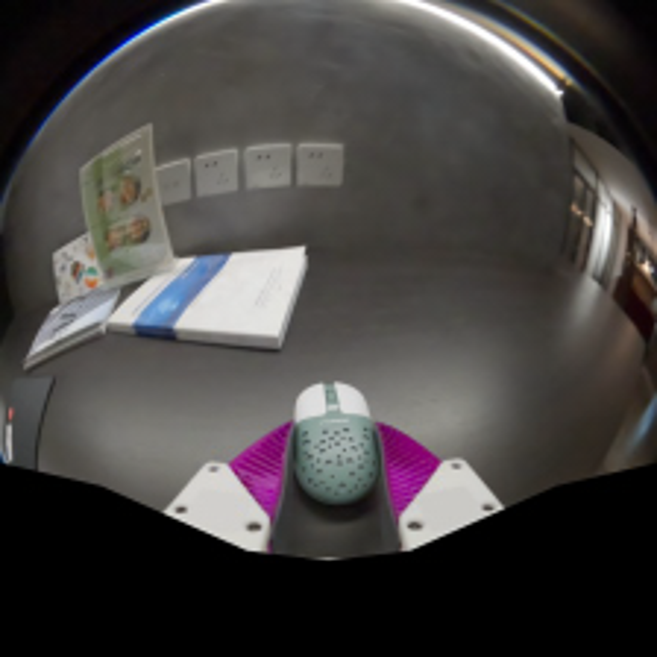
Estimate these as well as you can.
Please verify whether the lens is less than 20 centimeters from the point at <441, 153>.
no

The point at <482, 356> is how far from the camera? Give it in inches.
Roughly 11.5 inches from the viewpoint.

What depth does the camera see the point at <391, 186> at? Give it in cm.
47.4 centimeters from the camera.

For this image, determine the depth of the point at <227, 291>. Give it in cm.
Roughly 34.5 centimeters.

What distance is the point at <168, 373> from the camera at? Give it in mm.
About 251 millimeters from the camera.

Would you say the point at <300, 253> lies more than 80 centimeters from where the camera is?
no

